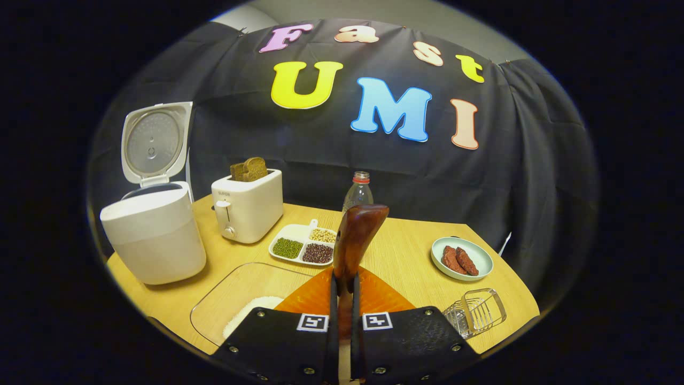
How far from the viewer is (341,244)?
10.3 cm

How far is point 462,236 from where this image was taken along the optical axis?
0.50 m

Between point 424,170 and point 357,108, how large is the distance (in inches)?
16.28

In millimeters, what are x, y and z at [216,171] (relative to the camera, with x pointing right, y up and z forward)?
(-687, 148, 730)

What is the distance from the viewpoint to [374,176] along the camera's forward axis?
0.71 m

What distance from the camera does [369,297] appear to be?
90mm

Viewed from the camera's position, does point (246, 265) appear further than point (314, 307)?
Yes

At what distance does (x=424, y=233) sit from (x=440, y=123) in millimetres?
544

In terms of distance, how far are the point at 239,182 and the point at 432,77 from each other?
3.043ft

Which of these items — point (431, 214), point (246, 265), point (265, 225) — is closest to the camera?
point (246, 265)

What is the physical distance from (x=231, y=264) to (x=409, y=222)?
1.930 ft

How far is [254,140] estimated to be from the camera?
2.249 feet

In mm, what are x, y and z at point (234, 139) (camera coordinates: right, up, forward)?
(-535, 312, 680)

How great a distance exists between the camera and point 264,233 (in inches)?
16.41

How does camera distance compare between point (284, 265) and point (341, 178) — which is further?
point (341, 178)

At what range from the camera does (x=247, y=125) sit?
0.66 metres

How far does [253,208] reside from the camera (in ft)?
1.17

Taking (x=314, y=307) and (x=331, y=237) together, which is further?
(x=331, y=237)

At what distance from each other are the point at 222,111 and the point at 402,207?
41.59 inches

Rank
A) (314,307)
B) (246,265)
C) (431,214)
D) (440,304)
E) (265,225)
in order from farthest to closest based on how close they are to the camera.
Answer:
1. (431,214)
2. (265,225)
3. (246,265)
4. (440,304)
5. (314,307)

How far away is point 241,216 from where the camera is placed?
1.090 ft

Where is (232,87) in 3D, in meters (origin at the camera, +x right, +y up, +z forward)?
(-0.580, 0.640, 0.574)

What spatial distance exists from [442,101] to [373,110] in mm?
351
